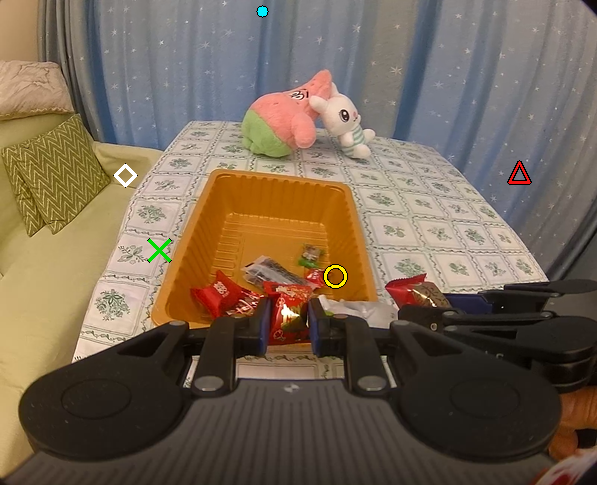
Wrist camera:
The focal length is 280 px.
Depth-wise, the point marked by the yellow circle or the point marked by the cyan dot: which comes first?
The point marked by the yellow circle.

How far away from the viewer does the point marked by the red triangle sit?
30.4 in.

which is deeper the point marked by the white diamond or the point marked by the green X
The point marked by the white diamond.

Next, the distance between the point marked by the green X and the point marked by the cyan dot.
33.3 in.

